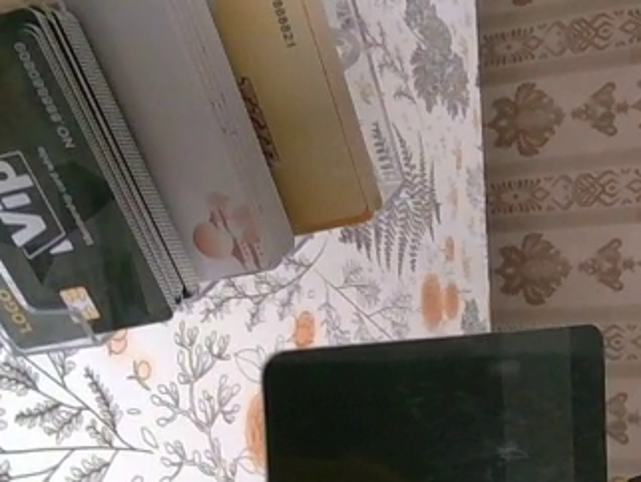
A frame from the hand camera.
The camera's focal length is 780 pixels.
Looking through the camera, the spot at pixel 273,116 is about 24.0 centimetres away.
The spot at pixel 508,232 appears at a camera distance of 73.5 centimetres.
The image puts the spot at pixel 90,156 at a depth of 21.8 centimetres.
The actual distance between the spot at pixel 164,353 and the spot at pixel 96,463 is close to 5.1 centimetres.
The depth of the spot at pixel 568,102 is 71.2 centimetres.
